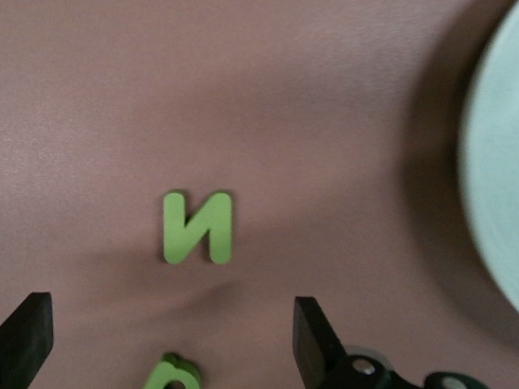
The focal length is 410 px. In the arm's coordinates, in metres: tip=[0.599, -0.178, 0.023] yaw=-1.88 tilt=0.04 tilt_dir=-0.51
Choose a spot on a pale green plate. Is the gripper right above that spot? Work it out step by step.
Pale green plate: at (498, 123)
Spot straight below the gripper: (176, 290)
Gap right in the picture ≈ 0.144 m
Gap up in the picture ≈ 0.075 m
Picture right, in the arm's axes = (cos(yaw), sin(yaw)) = (cos(-1.88), sin(-1.88)) = (-0.304, -0.953)
Picture up, in the arm's axes = (-sin(yaw), cos(yaw)) = (0.953, -0.304)
Move = gap right × picture right + gap up × picture up = 0.144 × (-0.304, -0.953) + 0.075 × (0.953, -0.304) = (0.028, -0.160) m
Goal = tip + move = (0.599, -0.178) + (0.028, -0.160) = (0.627, -0.338) m
Distance to move = √(0.028² + (-0.160)²) = 0.162 m
Lined up (within 0.02 m)? 0.162 ≥ 0.02, so no
